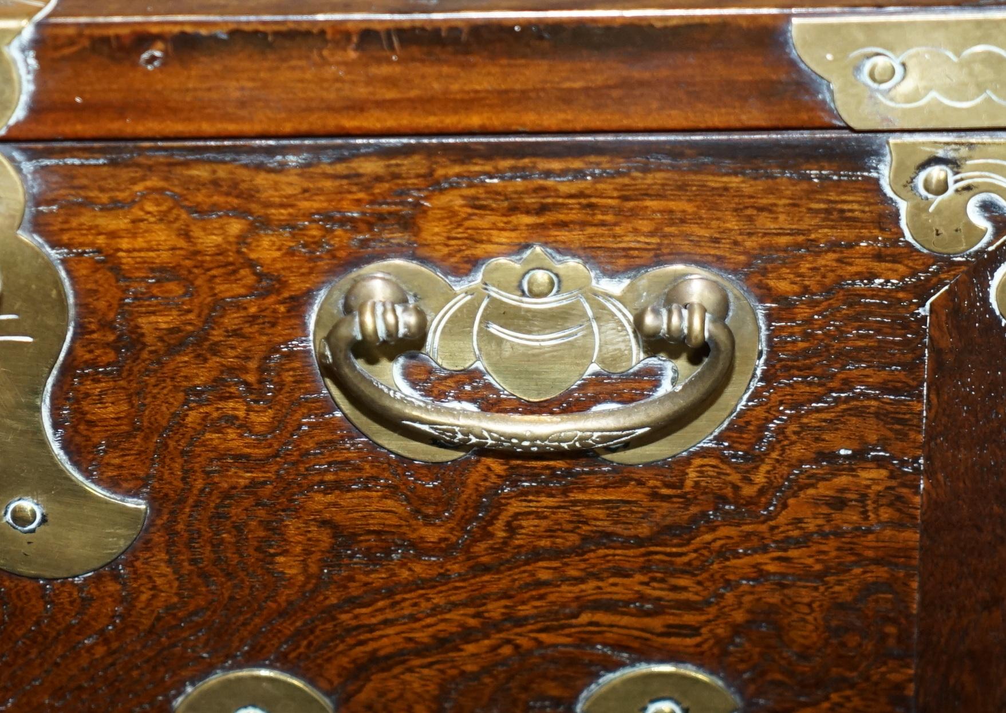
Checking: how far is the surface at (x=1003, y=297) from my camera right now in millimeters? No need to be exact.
375 millimetres.
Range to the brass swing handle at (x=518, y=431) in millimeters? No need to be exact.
367 millimetres.
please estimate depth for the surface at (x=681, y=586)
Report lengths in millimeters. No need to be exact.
397 millimetres.
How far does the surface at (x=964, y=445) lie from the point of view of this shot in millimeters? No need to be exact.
382 millimetres.
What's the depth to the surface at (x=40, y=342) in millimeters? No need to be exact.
377 millimetres.
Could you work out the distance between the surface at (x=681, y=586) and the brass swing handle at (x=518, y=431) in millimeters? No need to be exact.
66 millimetres.
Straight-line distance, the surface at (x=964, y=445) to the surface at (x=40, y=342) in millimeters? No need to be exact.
229 millimetres.
